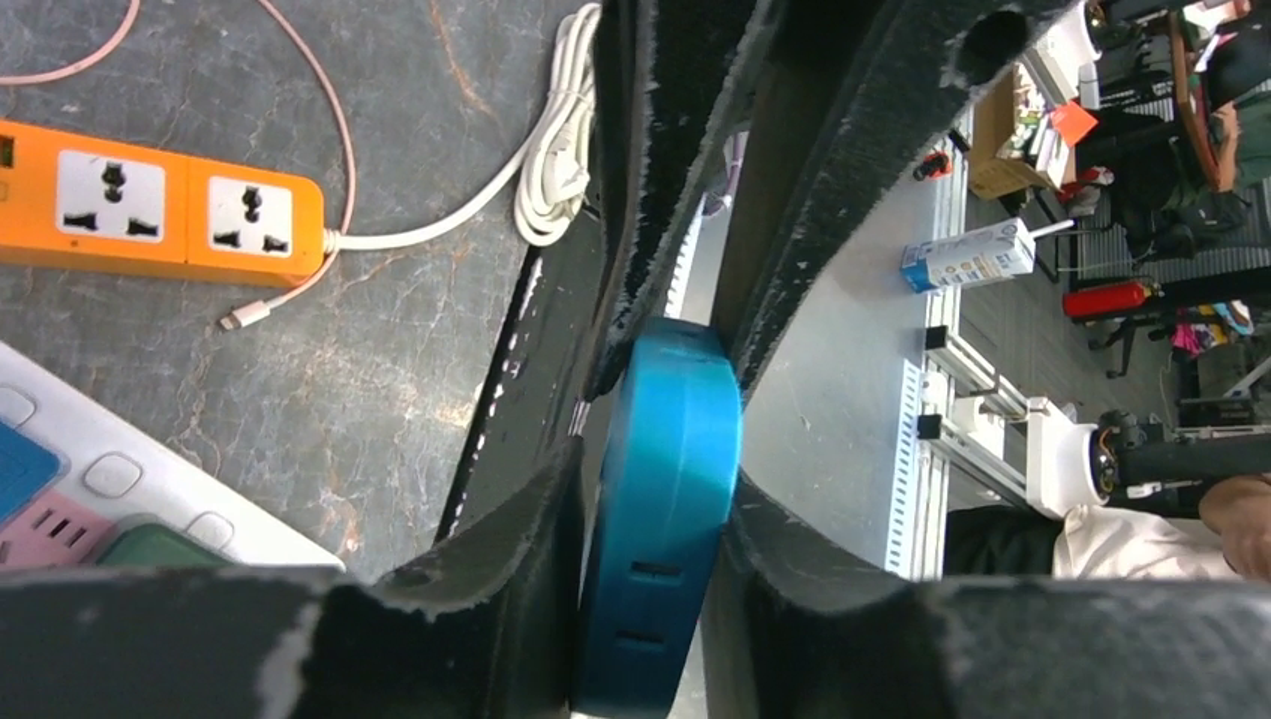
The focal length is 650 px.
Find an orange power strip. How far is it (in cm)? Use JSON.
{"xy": [120, 208], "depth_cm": 26.4}
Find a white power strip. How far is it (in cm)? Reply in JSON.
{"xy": [125, 478], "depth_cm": 25.5}
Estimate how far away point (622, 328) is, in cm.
10.8
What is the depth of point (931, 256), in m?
0.740
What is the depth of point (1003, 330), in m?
2.988
